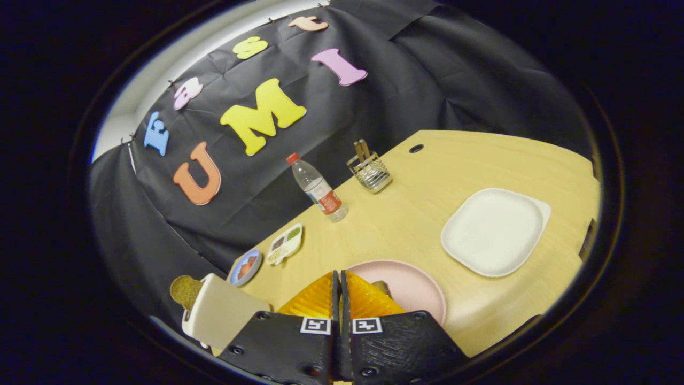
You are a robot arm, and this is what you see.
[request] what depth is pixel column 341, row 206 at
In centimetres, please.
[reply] 47.4 centimeters
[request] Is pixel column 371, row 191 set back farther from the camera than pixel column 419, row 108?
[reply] no
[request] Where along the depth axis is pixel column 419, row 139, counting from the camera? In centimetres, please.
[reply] 72.3 centimeters
